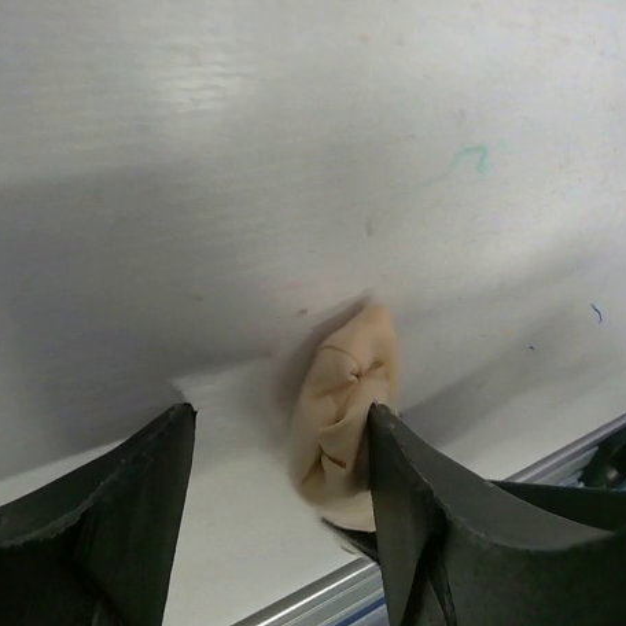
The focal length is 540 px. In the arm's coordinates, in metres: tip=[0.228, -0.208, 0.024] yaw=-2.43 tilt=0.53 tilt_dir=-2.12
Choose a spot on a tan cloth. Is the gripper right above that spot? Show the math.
Tan cloth: pixel (352, 374)
Spot straight below the gripper: (257, 376)
Error right in the image ≈ 0.023 m
Error up in the image ≈ 0.002 m
Image right, in the arm's axes = (cos(yaw), sin(yaw)) = (cos(-2.43), sin(-2.43)) = (-0.757, -0.653)
Image up, in the arm's axes = (-sin(yaw), cos(yaw)) = (0.653, -0.757)
Move = error right × image right + error up × image up = 0.023 × (-0.757, -0.653) + 0.002 × (0.653, -0.757) = (-0.016, -0.017) m
Target = tip + move = (0.228, -0.208) + (-0.016, -0.017) = (0.212, -0.225) m
Length of the move = √((-0.016)² + (-0.017)²) = 0.023 m
Lined up (within 0.02 m)? 0.023 ≥ 0.02, so no
